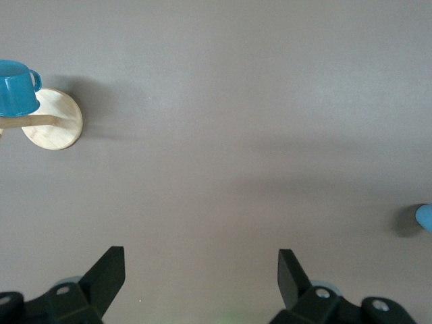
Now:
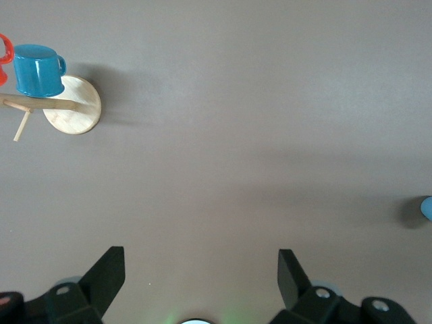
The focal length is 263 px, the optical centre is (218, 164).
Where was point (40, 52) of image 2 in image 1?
[9, 69]
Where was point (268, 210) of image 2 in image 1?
[261, 222]
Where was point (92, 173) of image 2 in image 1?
[76, 190]
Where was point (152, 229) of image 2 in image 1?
[142, 245]
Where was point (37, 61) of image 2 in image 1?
[7, 78]
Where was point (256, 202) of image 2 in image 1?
[247, 214]
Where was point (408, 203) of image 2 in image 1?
[403, 210]
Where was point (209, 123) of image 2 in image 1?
[197, 135]
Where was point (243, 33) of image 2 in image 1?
[229, 40]
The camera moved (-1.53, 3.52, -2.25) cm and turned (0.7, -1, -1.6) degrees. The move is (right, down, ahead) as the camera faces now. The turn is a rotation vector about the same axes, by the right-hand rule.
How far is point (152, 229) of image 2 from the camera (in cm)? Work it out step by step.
Match in image 1: (142, 245)
Lens distortion: small
Corrected for the turn = (142, 245) rotated by (-0.7, 1, 1.6) degrees = (144, 246)
Shift in y = 246 - 229 = 17 px
Pixels from centre = 246 - 164 = 82 px
Depth = (focal length * move down - pixels from centre * move ahead) / shift = (263 * 3.52 - 82 * (-2.25)) / 17 = (925.76 - (-184.5)) / 17 = 1110.26 / 17 = 65.3 cm
